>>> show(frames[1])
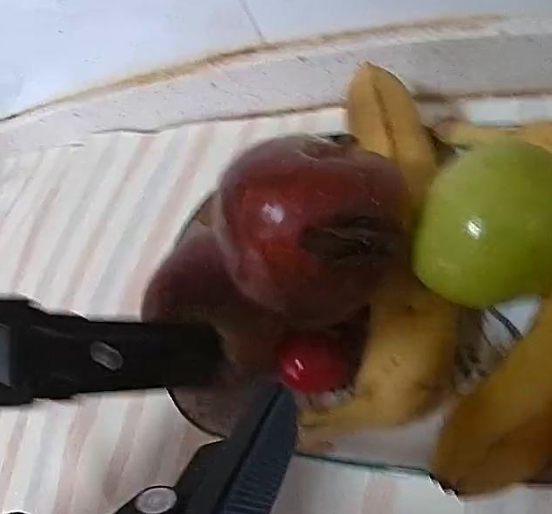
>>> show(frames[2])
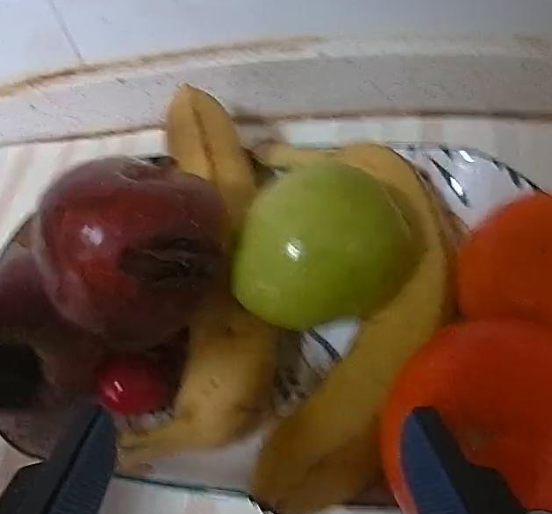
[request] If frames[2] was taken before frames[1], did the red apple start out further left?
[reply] Yes.
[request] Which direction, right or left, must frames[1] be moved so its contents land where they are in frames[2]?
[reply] Left.
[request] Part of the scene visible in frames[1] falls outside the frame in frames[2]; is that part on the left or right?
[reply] Left.
